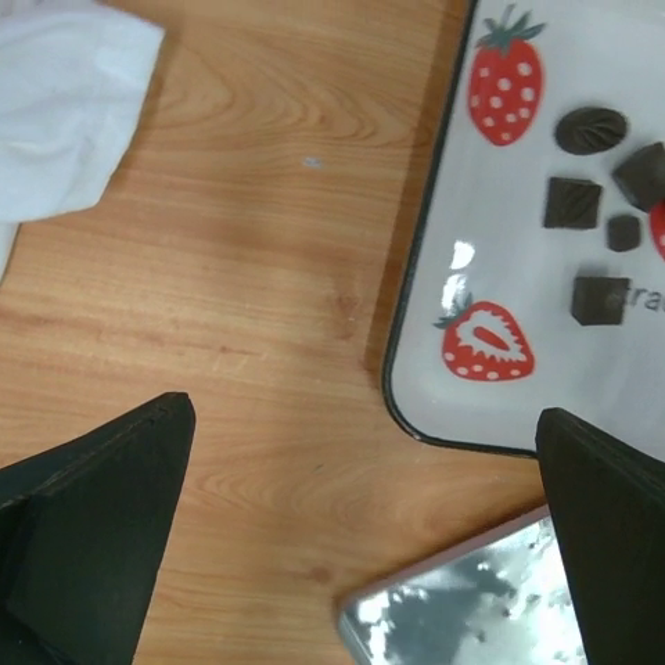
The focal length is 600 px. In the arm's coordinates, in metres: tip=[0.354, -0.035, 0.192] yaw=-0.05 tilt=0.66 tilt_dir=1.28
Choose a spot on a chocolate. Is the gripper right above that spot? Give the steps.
Chocolate: pixel (593, 128)
Where the gripper would land: (308, 294)
Offset right in the picture ~ 0.143 m
Offset up in the picture ~ 0.087 m
Picture right, in the arm's axes = (cos(yaw), sin(yaw)) = (cos(-0.05), sin(-0.05)) = (0.999, -0.050)
Picture up, in the arm's axes = (-sin(yaw), cos(yaw)) = (0.050, 0.999)
Move = offset right * picture right + offset up * picture up = 0.143 * (0.999, -0.050) + 0.087 * (0.050, 0.999) = (0.147, 0.080) m
Target = tip + move = (0.354, -0.035) + (0.147, 0.080) = (0.501, 0.045) m
Length of the move = sqrt(0.147**2 + 0.080**2) = 0.167 m
Lined up (within 0.02 m)? 0.167 >= 0.02, so no
